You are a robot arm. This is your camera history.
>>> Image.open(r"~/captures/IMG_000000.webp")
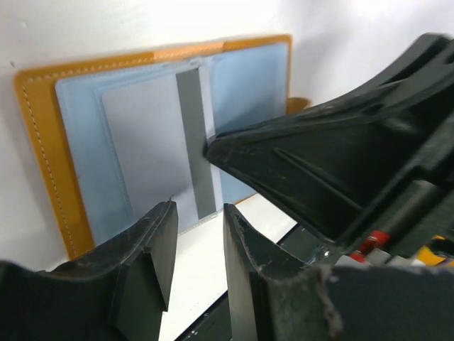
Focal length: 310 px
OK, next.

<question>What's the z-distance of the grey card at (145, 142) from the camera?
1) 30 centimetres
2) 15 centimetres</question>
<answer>2</answer>
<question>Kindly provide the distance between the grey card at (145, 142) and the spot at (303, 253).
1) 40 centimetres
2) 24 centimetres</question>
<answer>2</answer>
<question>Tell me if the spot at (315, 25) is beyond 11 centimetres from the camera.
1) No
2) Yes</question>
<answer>2</answer>
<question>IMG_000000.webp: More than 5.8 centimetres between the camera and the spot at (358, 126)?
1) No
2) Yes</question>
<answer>2</answer>
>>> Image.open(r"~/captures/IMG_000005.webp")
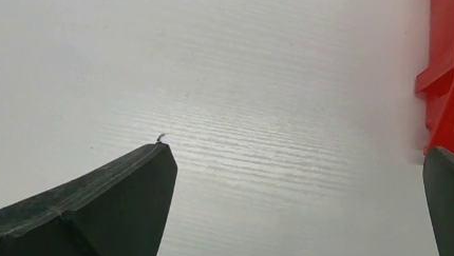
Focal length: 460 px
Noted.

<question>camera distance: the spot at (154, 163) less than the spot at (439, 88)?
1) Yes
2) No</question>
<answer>1</answer>
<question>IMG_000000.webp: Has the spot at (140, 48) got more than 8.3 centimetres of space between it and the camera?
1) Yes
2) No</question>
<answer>1</answer>
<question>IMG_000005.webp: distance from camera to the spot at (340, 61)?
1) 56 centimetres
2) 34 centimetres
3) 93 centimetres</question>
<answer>2</answer>
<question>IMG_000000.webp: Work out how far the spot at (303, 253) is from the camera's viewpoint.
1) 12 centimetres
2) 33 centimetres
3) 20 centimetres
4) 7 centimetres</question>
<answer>2</answer>
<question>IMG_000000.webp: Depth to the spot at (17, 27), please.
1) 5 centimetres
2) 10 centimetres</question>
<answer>2</answer>
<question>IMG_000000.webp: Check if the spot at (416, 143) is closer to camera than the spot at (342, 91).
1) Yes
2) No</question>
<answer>1</answer>
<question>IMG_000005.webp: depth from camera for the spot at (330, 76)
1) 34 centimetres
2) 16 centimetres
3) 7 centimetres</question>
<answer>1</answer>
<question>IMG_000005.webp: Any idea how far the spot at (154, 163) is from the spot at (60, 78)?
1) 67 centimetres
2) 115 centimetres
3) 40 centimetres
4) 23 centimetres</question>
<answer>4</answer>
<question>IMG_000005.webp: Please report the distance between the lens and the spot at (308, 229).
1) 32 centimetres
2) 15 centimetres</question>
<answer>1</answer>
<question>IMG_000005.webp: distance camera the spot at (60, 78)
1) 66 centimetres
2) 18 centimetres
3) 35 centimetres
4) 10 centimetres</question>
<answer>3</answer>
